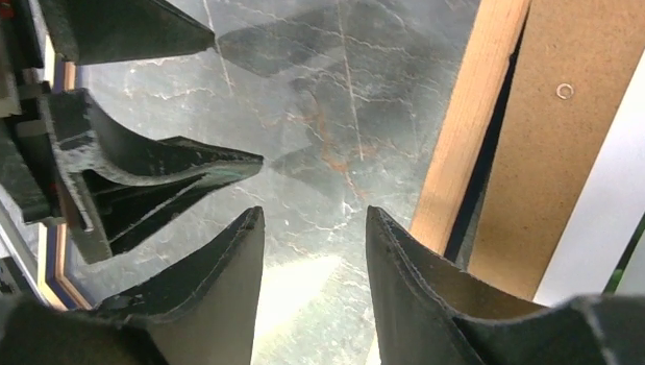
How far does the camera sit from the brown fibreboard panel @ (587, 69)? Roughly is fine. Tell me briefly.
Somewhere near 11 centimetres.

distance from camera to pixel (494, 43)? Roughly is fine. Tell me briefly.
Pixel (494, 43) sits about 14 centimetres away.

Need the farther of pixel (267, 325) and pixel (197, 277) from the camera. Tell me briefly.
Pixel (267, 325) sits farther back.

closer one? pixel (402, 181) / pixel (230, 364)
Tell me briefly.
Pixel (230, 364), I think.

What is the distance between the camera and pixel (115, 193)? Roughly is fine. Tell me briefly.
Its depth is about 17 centimetres.

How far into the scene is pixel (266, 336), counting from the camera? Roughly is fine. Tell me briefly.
It's about 25 centimetres away.

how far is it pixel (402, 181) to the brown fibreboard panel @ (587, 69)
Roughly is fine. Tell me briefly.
Estimated: 9 centimetres.

